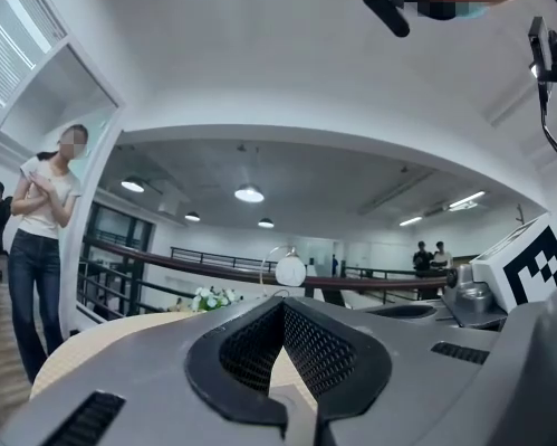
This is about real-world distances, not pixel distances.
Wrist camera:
Q: Determine the distance from pixel (279, 151) to pixel (223, 127).
A: Close to 1.87 metres.
Q: At what distance from the camera does pixel (356, 129) appear?
A: I'd say 1.22 metres.
Q: At what distance from the camera does pixel (226, 303) appear?
A: About 0.63 metres.
Q: Who is nearer to the camera, pixel (300, 269) or pixel (223, 127)?
A: I'd say pixel (300, 269).
Q: Between pixel (279, 151) and pixel (259, 64), what's closest to the camera?
A: Pretty sure it's pixel (259, 64).
Q: Quick one: depth of pixel (179, 328)?
A: Close to 0.06 metres.
